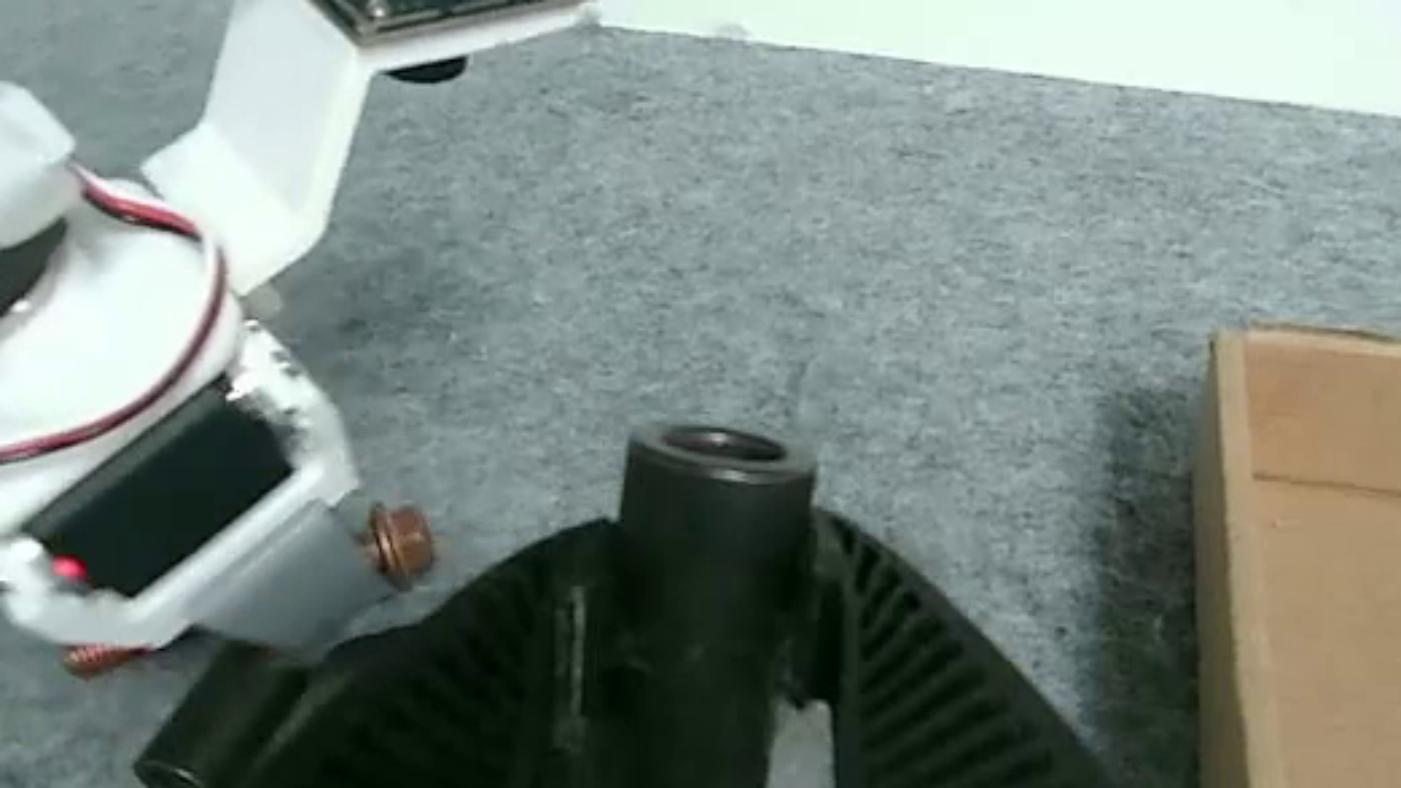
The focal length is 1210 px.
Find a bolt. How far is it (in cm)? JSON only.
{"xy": [399, 539], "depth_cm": 24.7}
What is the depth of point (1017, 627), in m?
0.244
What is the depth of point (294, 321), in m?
0.331
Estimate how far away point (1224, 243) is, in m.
0.353
